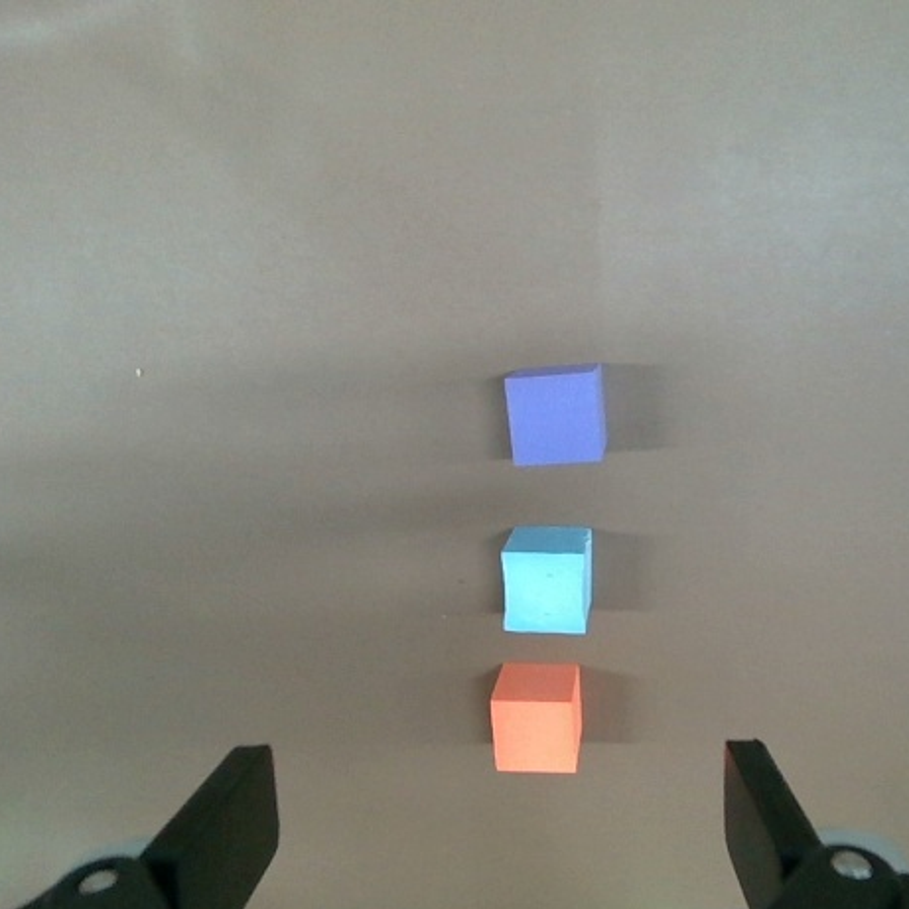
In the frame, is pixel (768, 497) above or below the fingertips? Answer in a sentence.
In the frame, pixel (768, 497) is above the fingertips.
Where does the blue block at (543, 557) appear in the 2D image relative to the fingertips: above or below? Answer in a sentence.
The blue block at (543, 557) appears above the fingertips in the 2D image.
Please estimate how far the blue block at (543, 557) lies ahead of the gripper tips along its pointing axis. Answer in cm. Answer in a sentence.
In the gripper's forward direction, the gap from the tips to the blue block at (543, 557) measures 37.4 cm.
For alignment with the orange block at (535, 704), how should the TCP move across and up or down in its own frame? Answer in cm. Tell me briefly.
Go 0.3 cm to the right and 15.7 cm down.
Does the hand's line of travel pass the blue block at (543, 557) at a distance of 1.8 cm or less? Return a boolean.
false
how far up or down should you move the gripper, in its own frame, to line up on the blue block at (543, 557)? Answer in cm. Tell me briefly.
You'd move 4.1 cm down.
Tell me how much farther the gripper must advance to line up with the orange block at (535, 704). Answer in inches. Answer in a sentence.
The remaining forward travel before the fingers are even with the orange block at (535, 704) is 15.4 in.
